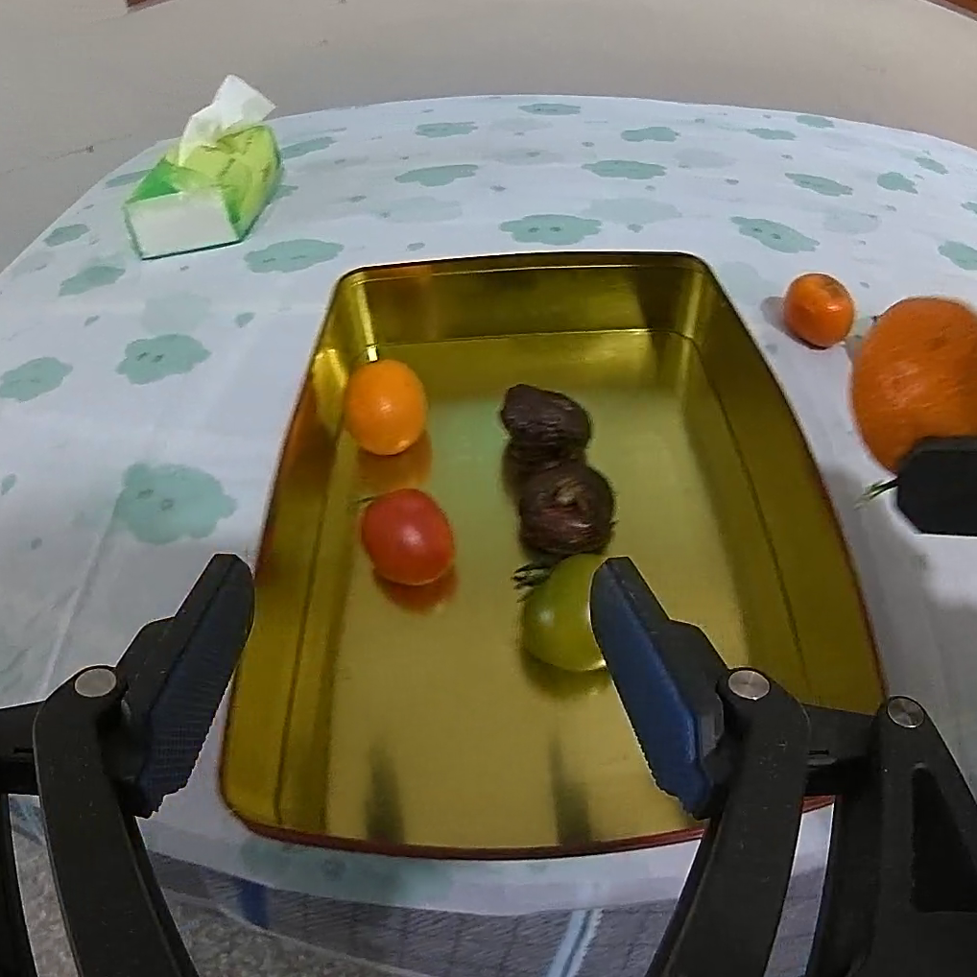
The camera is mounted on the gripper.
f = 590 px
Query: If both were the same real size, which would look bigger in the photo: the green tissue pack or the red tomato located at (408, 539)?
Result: The red tomato.
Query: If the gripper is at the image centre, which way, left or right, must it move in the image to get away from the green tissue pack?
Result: Right.
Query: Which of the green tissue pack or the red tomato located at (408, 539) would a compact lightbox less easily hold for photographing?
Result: The green tissue pack.
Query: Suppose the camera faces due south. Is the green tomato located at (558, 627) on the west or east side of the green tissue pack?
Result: West.
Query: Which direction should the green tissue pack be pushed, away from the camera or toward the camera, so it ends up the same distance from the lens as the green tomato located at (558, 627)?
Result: Toward the camera.
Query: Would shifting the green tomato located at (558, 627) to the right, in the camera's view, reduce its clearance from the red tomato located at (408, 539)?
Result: No.
